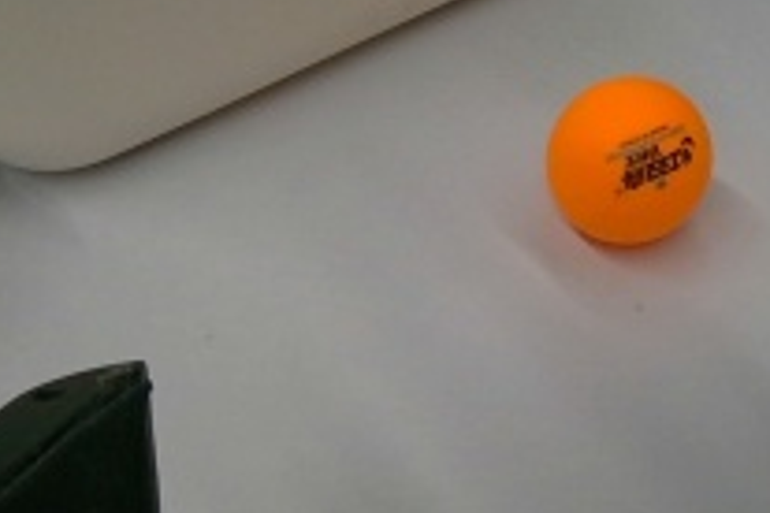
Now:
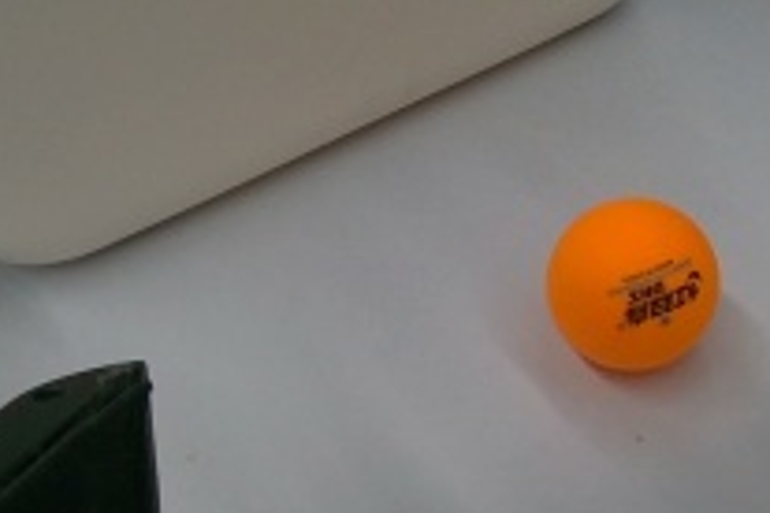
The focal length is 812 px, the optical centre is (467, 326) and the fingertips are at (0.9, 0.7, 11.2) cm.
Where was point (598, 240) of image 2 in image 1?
[595, 114]
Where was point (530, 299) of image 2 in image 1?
[528, 184]
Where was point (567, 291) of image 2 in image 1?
[565, 165]
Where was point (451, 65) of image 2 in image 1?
out of view
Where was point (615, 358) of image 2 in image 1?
[612, 231]
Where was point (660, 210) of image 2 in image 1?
[654, 85]
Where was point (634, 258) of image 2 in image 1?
[630, 125]
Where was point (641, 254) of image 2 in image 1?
[637, 121]
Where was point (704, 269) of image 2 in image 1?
[698, 137]
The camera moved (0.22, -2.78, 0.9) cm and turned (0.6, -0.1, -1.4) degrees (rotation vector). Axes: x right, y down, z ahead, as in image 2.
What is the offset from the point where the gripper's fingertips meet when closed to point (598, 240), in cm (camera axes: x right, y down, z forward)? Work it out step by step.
In image 1: (595, 114)
Lens distortion: small
Corrected for the turn = (595, 114) rotated by (-0.6, 0.1, 1.4) degrees = (601, 126)
Disparity in y = 126 − 240 = -114 px
Pixels from centre = 126 − 326 = -200 px
Depth = (focal length × move down − pixels from centre × move ahead) / disparity = (812 × (-2.78) − (-200) × 0.9) / (-114) = (-2257.36 − (-180)) / (-114) = -2077.36 / (-114) = 18.2 cm
Right of the camera = (x − centre x) × depth / focal length = (598 − 467) × 18.2 / 812 = 2.9 cm
Down from the camera = (y − centre y) × depth / focal length = (240 − 326) × 18.2 / 812 = -1.9 cm
From the fingertips = (right, down, depth) − fingertips = (2.9, -1.9, 18.2) − (0.9, 0.7, 11.2) = (2.0, -2.6, 7.0) cm
If I closed now, would that point be between the fingertips? no
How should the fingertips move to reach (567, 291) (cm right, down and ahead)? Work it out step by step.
In image 1: (565, 165)
Lens distortion: small
Corrected for the turn = (565, 165) rotated by (-0.6, 0.1, 1.4) degrees = (570, 176)
Disparity in y = 176 − 291 = -115 px
Pixels from centre = 176 − 326 = -150 px
Depth = (focal length × move down − pixels from centre × move ahead) / disparity = (812 × (-2.78) − (-150) × 0.9) / (-115) = (-2257.36 − (-135)) / (-115) = -2122.36 / (-115) = 18.5 cm
Right of the camera = (x − centre x) × depth / focal length = (567 − 467) × 18.5 / 812 = 2.3 cm
Down from the camera = (y − centre y) × depth / focal length = (291 − 326) × 18.5 / 812 = -0.8 cm
From the fingertips = (right, down, depth) − fingertips = (2.3, -0.8, 18.5) − (0.9, 0.7, 11.2) = (1.4, -1.5, 7.3) cm
If I closed now, would that point be between the fingertips? no
